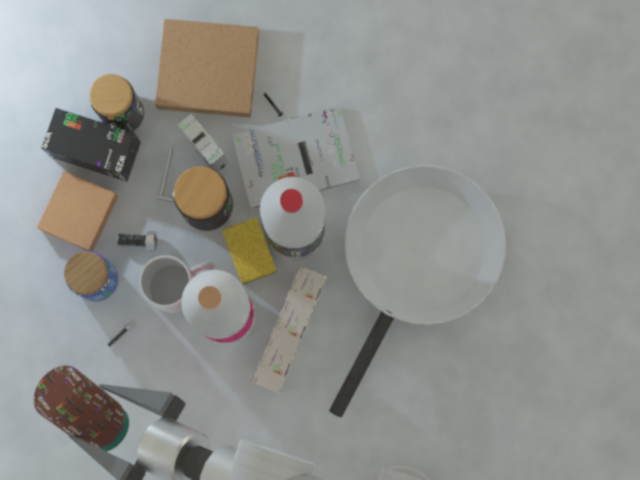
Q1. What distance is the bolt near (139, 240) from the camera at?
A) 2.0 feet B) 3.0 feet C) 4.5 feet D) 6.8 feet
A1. D

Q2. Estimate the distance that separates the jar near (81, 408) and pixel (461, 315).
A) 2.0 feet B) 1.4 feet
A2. A

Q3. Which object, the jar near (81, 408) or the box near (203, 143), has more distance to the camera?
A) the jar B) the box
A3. B

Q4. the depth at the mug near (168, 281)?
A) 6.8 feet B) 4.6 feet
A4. A

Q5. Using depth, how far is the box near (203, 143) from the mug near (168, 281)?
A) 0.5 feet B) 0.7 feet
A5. B

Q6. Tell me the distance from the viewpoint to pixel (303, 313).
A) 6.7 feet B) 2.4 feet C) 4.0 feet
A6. A

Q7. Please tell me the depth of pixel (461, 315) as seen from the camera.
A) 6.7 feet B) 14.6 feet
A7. A

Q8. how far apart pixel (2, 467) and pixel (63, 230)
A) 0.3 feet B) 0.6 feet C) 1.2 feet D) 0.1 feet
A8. C

